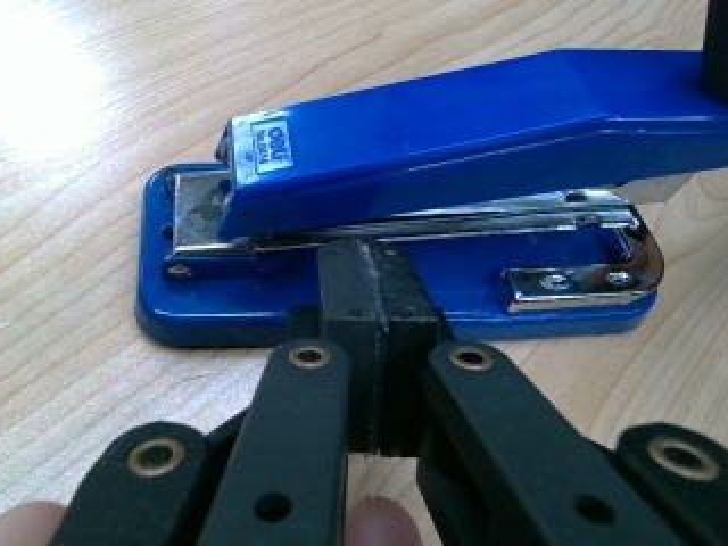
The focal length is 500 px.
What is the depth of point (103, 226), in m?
0.130
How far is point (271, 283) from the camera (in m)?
0.113
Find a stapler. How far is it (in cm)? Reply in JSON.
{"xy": [487, 164], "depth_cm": 9.3}
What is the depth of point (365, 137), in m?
0.096
